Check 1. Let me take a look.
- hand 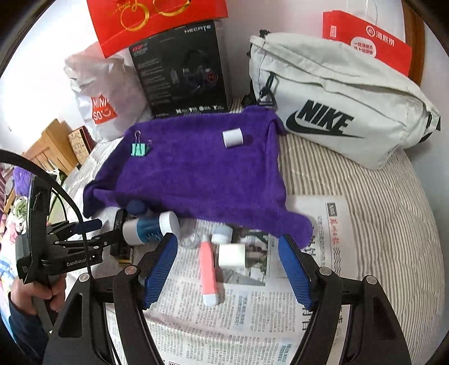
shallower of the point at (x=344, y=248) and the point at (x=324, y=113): The point at (x=344, y=248)
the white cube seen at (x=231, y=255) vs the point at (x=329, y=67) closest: The white cube seen at (x=231, y=255)
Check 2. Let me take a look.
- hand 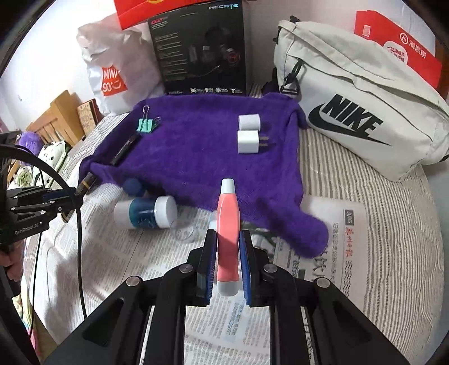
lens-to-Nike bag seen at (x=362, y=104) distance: 165 mm
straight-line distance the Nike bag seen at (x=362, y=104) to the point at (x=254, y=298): 265 mm
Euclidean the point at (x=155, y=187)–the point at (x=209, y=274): 148 mm
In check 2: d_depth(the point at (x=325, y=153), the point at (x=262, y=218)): 70 mm
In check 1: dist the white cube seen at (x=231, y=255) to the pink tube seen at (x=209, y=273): 35 mm
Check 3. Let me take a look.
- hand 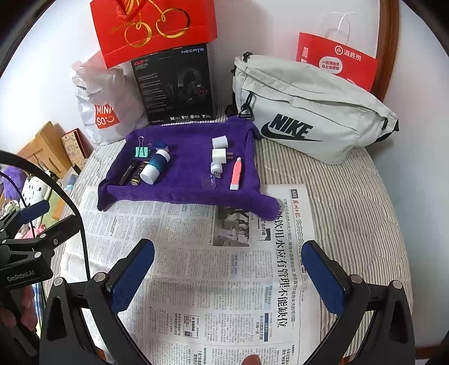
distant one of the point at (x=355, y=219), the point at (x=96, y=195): The point at (x=96, y=195)
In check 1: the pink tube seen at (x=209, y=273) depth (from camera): 178 mm
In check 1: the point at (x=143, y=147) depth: 325 mm
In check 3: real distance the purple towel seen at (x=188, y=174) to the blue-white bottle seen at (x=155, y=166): 73 mm
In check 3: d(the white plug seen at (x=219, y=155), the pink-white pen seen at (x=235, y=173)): 51 mm
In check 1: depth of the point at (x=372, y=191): 215 mm
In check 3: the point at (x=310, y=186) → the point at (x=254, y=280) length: 220 mm
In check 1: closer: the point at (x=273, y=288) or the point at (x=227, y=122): The point at (x=273, y=288)
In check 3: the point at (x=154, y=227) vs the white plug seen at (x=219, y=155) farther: The white plug seen at (x=219, y=155)
